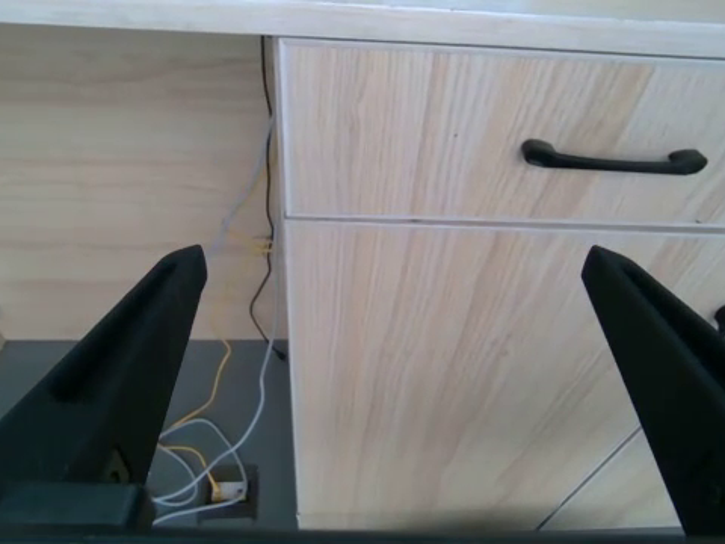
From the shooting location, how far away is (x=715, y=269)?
45.2 centimetres

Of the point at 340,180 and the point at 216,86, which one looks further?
the point at 216,86

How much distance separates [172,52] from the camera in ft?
2.392

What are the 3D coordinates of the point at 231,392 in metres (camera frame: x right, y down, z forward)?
(-0.293, 0.271, 1.107)

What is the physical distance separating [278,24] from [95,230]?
845mm

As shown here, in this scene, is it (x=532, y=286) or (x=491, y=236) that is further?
(x=532, y=286)

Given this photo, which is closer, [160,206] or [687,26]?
[687,26]

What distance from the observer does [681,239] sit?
0.417 m

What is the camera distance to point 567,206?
379 mm

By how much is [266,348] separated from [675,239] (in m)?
0.931

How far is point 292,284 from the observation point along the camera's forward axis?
425 millimetres

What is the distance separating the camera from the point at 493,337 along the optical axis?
509 millimetres

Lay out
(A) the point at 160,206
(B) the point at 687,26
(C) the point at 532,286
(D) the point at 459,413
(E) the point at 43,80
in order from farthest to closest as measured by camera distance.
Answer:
(A) the point at 160,206
(E) the point at 43,80
(D) the point at 459,413
(C) the point at 532,286
(B) the point at 687,26

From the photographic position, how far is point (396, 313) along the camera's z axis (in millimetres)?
468

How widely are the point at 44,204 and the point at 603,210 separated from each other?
94.3 centimetres

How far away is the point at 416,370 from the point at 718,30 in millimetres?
390

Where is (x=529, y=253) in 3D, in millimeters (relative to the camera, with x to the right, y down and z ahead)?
(138, -15, 415)

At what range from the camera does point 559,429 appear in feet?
2.279

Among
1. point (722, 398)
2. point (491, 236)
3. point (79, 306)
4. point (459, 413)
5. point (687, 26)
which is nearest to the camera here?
point (722, 398)

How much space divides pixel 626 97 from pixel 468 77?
0.104 m

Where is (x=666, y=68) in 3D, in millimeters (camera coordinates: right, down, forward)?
(183, -122, 300)

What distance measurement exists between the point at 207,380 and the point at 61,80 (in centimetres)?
65.9

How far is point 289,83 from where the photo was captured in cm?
28.9
